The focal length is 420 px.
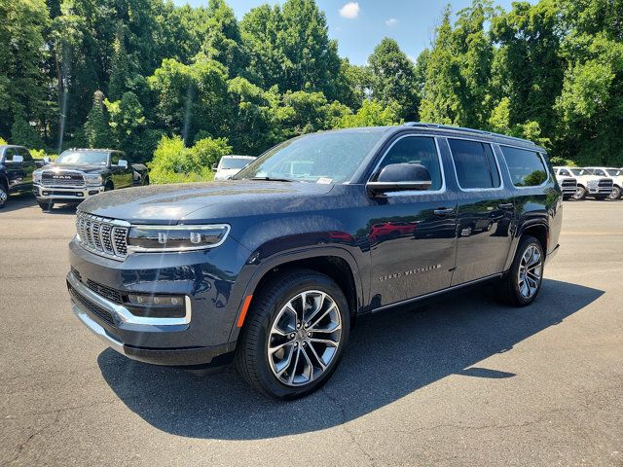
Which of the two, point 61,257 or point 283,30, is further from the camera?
point 283,30

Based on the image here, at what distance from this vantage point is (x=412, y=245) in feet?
11.2

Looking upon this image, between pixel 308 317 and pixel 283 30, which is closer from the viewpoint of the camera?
pixel 308 317

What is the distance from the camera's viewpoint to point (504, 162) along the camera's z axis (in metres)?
4.66

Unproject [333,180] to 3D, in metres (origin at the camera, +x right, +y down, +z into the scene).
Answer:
(0.17, -0.41, 3.24)

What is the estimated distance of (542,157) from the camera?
18.0ft

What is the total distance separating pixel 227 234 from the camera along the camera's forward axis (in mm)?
2475

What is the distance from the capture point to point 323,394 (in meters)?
2.98

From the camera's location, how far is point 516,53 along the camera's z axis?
1374 inches

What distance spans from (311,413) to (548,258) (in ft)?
13.4

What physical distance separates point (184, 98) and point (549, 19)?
2982 centimetres

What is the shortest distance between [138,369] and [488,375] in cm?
273

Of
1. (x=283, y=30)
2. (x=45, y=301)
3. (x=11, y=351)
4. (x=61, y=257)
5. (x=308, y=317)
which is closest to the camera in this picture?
(x=308, y=317)

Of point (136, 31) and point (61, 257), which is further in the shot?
point (136, 31)

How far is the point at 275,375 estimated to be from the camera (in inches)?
109

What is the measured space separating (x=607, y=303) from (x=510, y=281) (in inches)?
63.1

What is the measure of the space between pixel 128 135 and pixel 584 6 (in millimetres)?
36412

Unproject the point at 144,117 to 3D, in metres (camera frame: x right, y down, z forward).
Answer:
(-12.57, -8.76, 31.56)

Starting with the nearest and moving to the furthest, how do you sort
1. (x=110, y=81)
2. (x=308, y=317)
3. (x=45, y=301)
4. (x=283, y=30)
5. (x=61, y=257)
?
(x=308, y=317) < (x=45, y=301) < (x=61, y=257) < (x=110, y=81) < (x=283, y=30)

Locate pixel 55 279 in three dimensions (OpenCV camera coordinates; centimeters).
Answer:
(-343, 62, 562)

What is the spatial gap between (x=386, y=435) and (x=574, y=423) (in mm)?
1248

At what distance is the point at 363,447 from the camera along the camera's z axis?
242 centimetres

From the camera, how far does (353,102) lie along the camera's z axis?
60656mm
